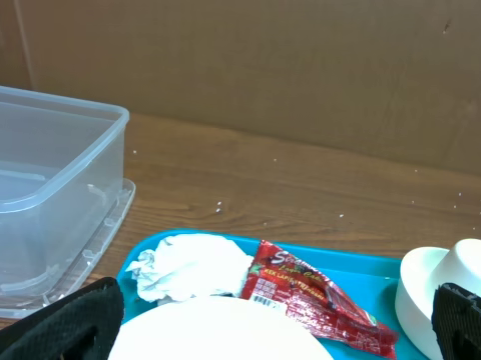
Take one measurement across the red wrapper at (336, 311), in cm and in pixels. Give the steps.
True size: about 13.4 cm
Endpoints: (250, 267), (395, 342)
Apparent size = sqrt((395 - 250)^2 + (342 - 267)^2) = 163 px
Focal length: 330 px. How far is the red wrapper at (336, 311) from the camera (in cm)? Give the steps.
Depth = focal length * true size / apparent size = 330 * 13.4 / 163 = 27.1 cm
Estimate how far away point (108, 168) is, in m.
0.319
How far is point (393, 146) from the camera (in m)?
0.625
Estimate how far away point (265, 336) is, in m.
0.242
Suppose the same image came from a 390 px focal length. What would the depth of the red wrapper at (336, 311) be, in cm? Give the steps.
Depth = focal length * true size / apparent size = 390 * 13.4 / 163 = 32.1 cm
